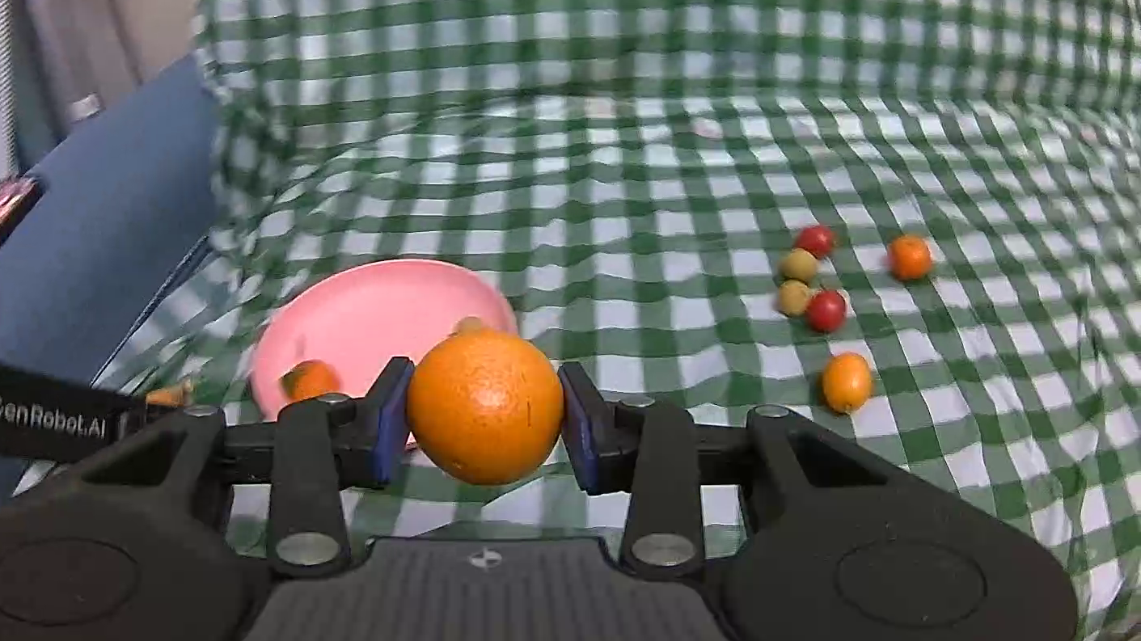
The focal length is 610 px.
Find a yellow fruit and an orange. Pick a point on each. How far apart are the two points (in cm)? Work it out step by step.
Yellow fruit: at (801, 265), depth: about 44.9 cm
Orange: at (487, 404), depth: about 11.8 cm
Difference across the image: about 25.9 cm
Depth difference = 44.9 - 11.8 = 33.1 cm
Total distance = sqrt(difference across the image^2 + depth difference^2) = sqrt(25.9^2 + 33.1^2) = 42.0 cm
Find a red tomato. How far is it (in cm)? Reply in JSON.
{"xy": [824, 313], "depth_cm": 40.2}
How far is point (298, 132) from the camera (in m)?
0.73
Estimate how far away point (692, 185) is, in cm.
58.6
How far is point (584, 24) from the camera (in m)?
0.68
